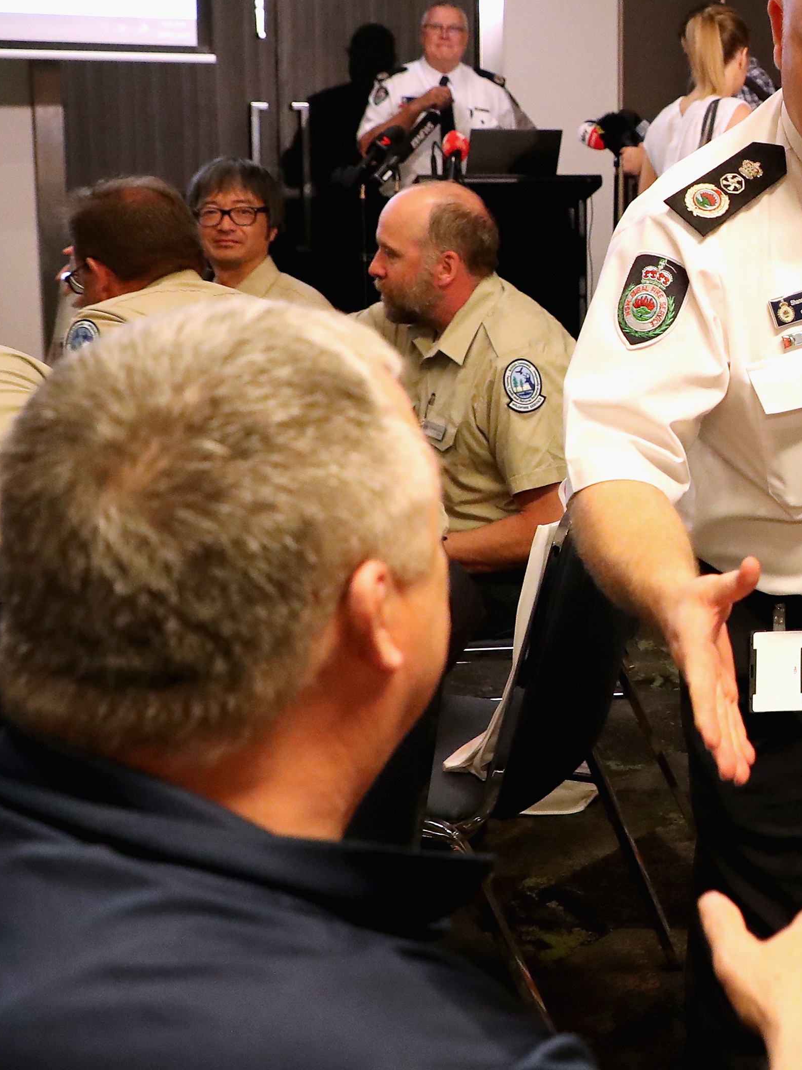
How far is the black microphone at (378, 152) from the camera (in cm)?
672.7
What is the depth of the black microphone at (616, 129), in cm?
685.5
